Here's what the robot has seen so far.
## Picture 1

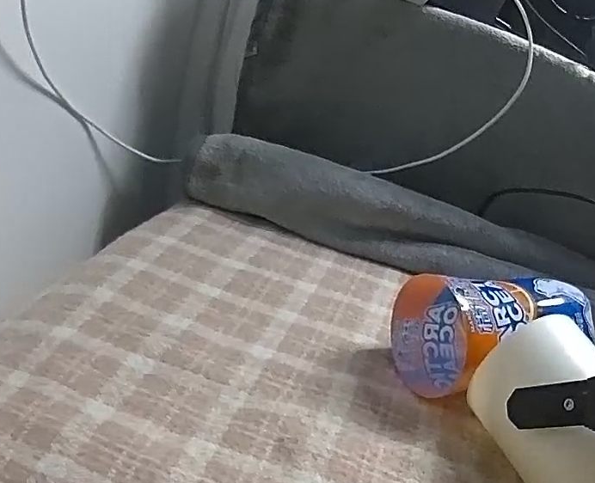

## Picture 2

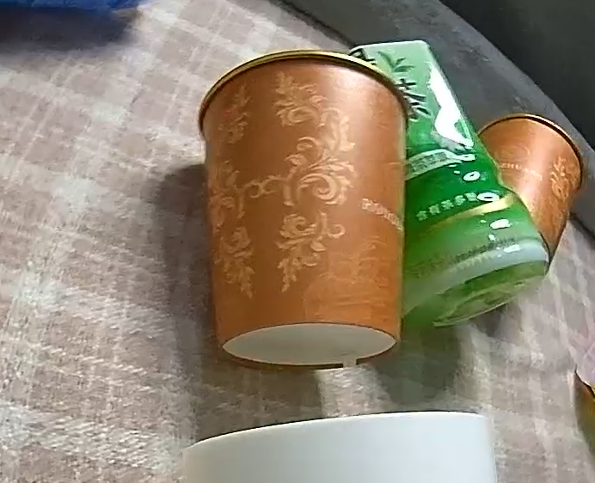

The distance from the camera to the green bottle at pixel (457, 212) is 18 centimeters.
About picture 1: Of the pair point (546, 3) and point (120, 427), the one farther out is point (546, 3).
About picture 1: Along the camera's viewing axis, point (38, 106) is 29 centimeters out.
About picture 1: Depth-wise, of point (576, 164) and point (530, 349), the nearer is point (530, 349).
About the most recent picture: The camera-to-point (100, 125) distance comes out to 18 centimeters.
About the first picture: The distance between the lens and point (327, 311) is 32 centimeters.
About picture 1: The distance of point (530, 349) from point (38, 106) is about 31 centimeters.
